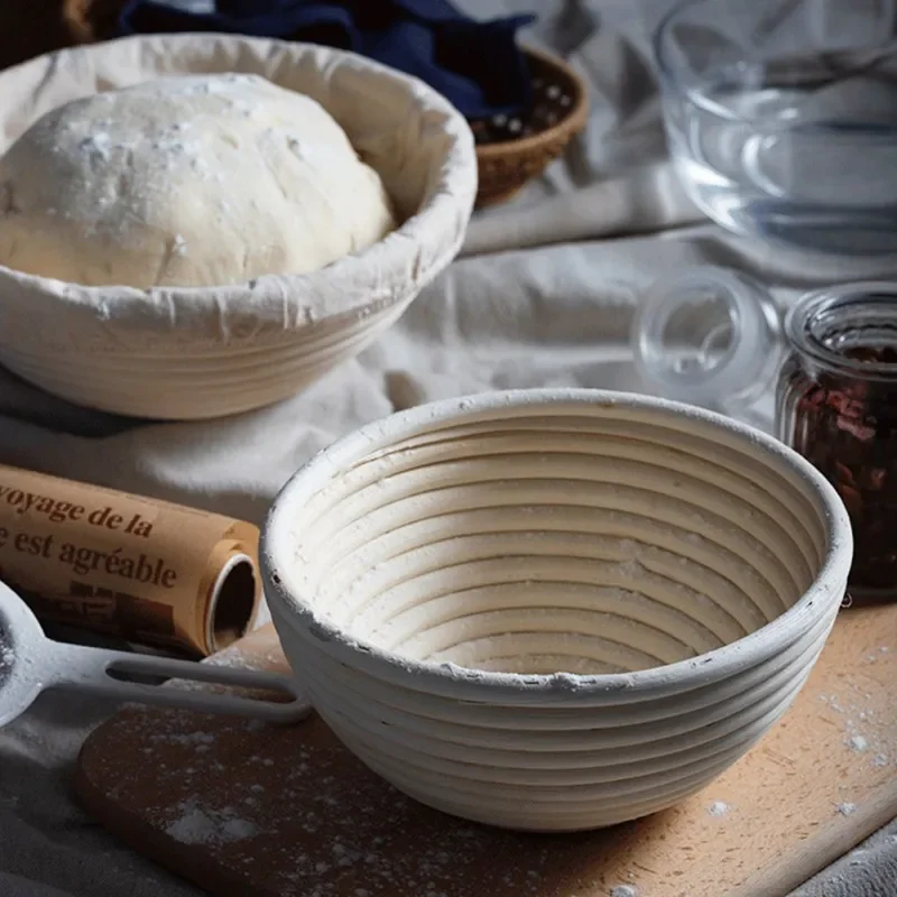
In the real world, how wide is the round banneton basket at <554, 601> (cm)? 20.5 centimeters
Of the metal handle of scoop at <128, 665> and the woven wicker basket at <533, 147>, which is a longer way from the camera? The woven wicker basket
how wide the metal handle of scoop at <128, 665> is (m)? 0.016 meters
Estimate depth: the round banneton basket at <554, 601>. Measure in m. 0.854 meters
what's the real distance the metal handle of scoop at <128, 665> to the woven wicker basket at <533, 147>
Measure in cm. 43.8 centimeters
